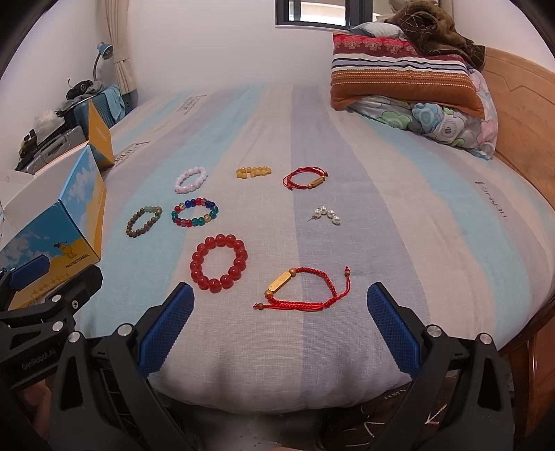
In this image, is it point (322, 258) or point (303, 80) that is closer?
point (322, 258)

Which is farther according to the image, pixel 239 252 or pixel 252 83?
pixel 252 83

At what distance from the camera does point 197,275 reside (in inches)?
8.51

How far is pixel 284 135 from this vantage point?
20.99 inches

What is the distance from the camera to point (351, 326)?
0.593 ft

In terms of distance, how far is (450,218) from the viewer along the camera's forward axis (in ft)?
0.947

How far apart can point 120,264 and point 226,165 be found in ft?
0.879

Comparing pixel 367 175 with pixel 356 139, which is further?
pixel 356 139

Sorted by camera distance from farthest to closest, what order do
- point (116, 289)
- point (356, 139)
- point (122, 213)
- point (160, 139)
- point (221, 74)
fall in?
1. point (221, 74)
2. point (160, 139)
3. point (356, 139)
4. point (122, 213)
5. point (116, 289)

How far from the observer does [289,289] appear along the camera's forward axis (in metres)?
0.212

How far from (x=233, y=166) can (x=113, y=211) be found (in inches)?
9.89

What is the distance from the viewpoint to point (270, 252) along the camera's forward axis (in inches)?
9.71

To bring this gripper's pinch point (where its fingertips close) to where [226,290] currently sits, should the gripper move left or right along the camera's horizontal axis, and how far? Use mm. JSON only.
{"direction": "left", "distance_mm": 60}

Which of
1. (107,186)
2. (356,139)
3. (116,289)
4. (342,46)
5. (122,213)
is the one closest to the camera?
(116,289)

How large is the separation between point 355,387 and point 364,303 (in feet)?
0.287

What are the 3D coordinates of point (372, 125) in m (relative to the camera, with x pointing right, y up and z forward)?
(0.328, 0.371, 0.677)

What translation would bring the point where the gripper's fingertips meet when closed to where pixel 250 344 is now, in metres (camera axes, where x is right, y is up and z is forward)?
(-0.031, -0.070, 0.041)

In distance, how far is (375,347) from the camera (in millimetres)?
163

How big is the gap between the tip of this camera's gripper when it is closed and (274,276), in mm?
96

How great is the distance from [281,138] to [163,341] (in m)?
0.522

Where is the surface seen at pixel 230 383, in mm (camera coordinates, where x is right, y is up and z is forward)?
(-45, -135, 143)

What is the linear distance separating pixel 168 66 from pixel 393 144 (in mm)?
1332

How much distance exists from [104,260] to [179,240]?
130mm

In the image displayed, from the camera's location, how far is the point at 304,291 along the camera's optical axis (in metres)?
0.210

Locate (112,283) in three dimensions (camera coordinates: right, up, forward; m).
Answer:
(-0.219, -0.074, 0.203)

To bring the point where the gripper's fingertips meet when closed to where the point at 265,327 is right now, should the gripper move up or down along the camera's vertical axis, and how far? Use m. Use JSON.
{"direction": "down", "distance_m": 0.058}

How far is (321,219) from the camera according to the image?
287mm
